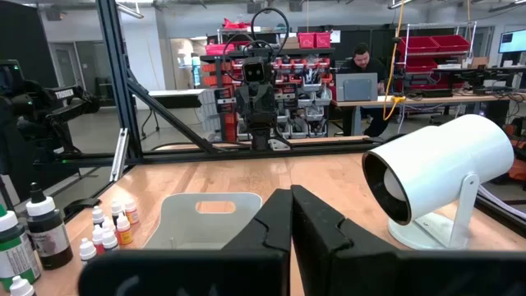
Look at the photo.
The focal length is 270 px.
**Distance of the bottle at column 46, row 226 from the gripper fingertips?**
0.383 m

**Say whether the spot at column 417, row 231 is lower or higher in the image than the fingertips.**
lower

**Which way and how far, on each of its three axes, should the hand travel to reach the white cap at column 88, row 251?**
left 0.238 m, down 0.186 m and forward 0.179 m

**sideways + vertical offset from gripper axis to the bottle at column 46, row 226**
left 0.293 m and down 0.157 m

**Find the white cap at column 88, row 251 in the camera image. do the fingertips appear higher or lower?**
higher

